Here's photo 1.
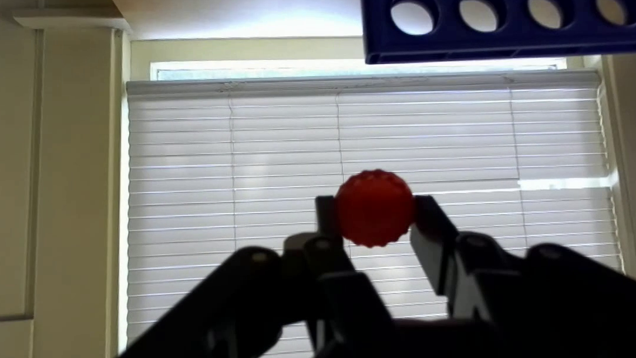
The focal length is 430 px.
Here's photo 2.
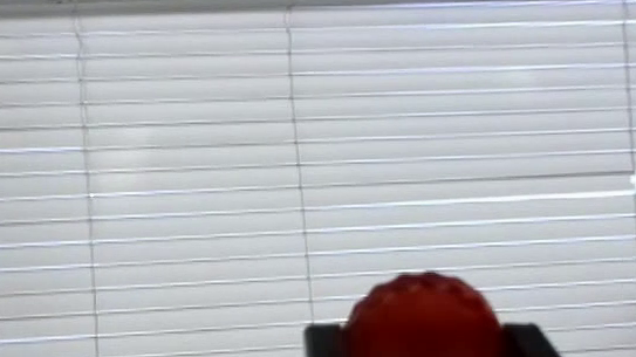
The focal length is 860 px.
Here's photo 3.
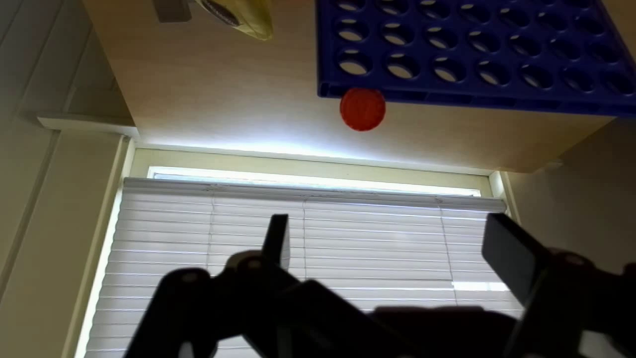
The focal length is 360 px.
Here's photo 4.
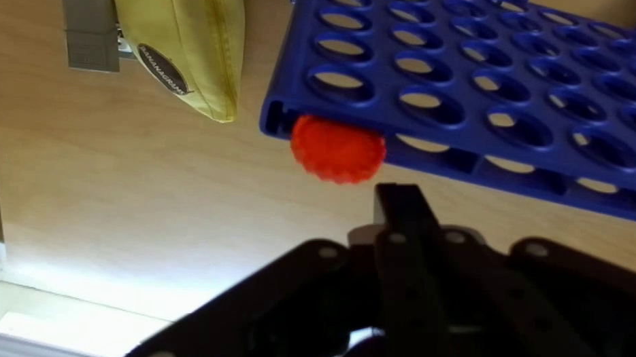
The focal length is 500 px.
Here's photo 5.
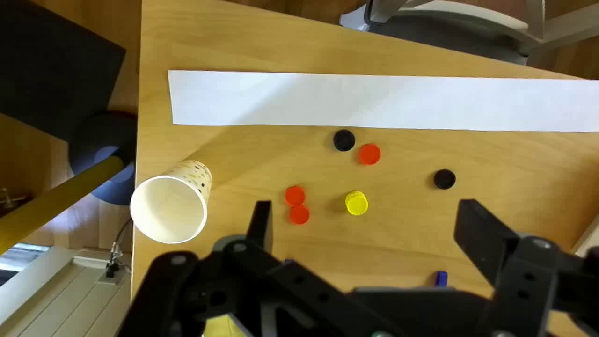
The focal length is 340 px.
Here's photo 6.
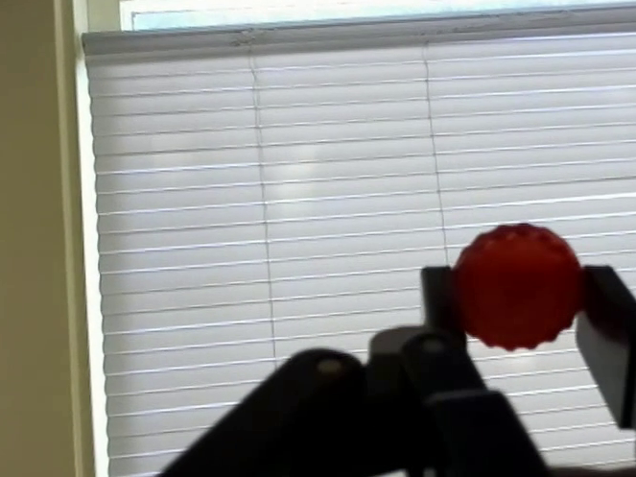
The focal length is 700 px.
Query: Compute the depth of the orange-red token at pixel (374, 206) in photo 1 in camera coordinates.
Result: about 0.161 m
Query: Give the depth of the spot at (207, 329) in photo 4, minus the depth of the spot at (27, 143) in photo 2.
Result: -0.673 m
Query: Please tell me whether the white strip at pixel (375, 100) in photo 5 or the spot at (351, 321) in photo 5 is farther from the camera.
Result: the white strip at pixel (375, 100) in photo 5
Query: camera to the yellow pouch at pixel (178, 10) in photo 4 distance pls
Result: about 0.362 m
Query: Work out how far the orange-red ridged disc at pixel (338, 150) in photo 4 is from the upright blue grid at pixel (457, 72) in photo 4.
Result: about 0.075 m
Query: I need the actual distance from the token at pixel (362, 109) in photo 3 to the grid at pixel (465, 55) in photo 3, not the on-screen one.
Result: about 0.097 m
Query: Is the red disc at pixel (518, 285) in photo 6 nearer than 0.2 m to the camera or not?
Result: yep
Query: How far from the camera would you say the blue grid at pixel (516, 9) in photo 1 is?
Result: about 0.222 m
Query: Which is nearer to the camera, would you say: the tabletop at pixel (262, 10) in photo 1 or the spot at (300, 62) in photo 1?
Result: the tabletop at pixel (262, 10) in photo 1
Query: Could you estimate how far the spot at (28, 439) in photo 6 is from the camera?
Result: about 0.756 m
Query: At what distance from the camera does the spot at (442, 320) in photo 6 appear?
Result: about 0.135 m
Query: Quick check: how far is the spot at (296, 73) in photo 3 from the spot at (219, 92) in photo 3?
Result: about 0.141 m
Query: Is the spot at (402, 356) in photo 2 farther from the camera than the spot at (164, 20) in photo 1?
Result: nope
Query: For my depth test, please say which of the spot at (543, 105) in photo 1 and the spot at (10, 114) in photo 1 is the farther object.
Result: the spot at (543, 105) in photo 1
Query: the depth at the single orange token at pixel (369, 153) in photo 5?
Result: about 0.506 m
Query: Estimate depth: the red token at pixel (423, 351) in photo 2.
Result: about 0.158 m
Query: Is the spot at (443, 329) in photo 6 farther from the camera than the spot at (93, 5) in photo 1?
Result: nope
